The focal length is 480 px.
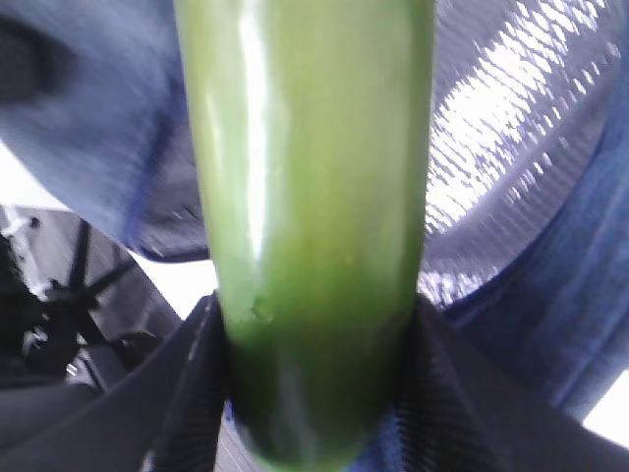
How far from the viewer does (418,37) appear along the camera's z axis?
78 mm

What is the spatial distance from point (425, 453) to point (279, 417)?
29mm

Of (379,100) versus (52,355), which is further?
(52,355)

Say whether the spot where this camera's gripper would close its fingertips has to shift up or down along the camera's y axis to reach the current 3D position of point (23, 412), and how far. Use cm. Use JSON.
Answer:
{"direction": "down", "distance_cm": 10.5}

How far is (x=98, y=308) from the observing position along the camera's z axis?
1.943m

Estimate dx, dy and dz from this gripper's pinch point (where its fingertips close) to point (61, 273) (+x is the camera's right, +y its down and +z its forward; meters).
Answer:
(-1.138, 0.223, 2.047)

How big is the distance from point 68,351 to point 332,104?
1828 mm

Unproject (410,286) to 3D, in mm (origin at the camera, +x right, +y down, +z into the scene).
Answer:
(19, 14, 97)

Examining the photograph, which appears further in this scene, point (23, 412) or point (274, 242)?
point (23, 412)

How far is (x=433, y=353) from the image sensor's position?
0.087 metres

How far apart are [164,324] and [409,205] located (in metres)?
1.719

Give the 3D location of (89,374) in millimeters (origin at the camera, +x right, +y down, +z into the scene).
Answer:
(-179, 123, 384)

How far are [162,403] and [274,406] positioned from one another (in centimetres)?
3.1

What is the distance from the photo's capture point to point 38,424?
0.324m

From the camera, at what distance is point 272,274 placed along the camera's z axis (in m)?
0.085

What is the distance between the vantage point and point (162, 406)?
0.234ft

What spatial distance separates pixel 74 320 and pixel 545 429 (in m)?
1.884

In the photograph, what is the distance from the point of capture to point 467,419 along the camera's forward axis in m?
0.068

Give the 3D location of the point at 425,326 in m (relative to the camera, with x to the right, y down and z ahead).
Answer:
(0.021, 0.022, 0.096)

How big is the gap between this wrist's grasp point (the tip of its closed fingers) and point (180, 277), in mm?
294

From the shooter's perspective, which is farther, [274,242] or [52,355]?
[52,355]

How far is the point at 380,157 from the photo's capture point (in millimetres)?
80

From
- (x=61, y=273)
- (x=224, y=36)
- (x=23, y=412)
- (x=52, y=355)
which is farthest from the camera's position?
(x=61, y=273)

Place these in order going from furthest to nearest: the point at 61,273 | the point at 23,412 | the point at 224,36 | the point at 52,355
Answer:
the point at 61,273
the point at 52,355
the point at 23,412
the point at 224,36

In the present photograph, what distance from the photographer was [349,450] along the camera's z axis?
10.5cm

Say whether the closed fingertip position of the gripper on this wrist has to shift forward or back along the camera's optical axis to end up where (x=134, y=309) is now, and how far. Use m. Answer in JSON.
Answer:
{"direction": "forward", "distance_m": 1.677}

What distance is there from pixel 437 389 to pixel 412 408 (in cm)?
1.9
